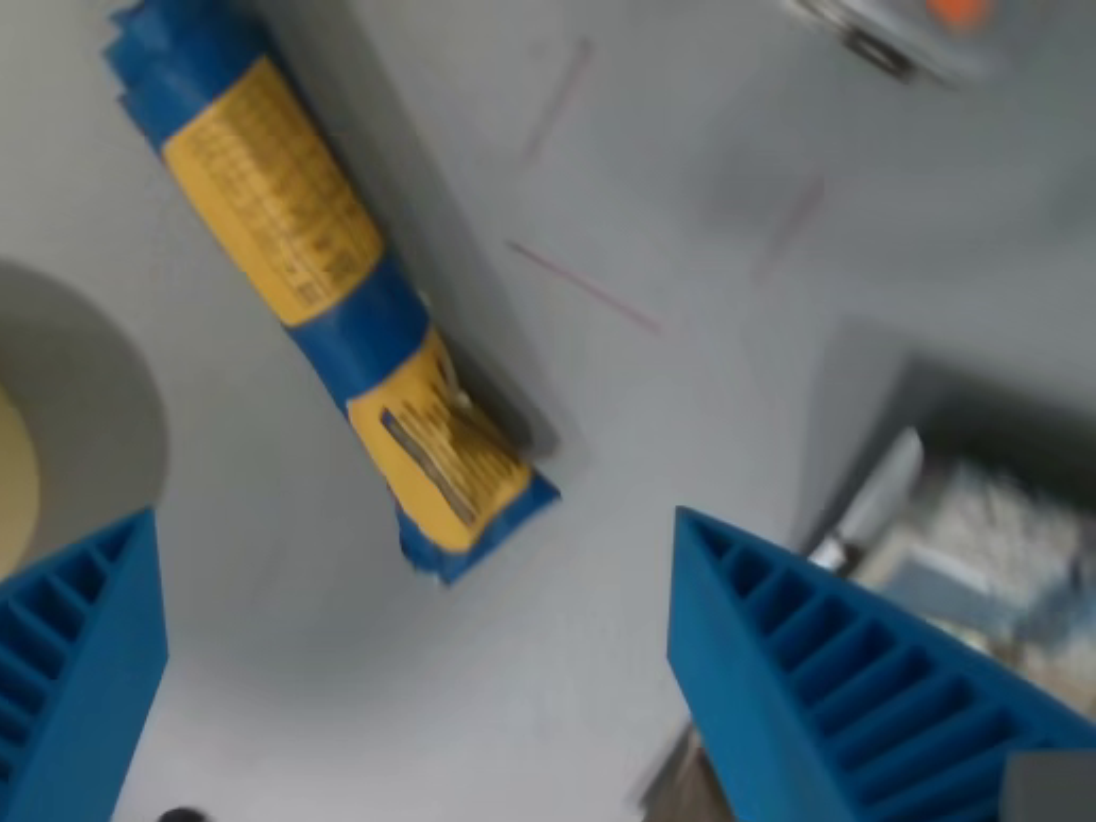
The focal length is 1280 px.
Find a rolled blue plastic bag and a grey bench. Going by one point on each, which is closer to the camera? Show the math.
Rolled blue plastic bag: at (328, 277), depth: about 28.9 cm
Grey bench: at (440, 680), depth: about 37.2 cm
Depths: 28.9 < 37.2
Closer to the camera: rolled blue plastic bag
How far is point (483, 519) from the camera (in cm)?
31.9
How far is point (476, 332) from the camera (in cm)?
32.9
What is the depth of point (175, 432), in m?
0.341
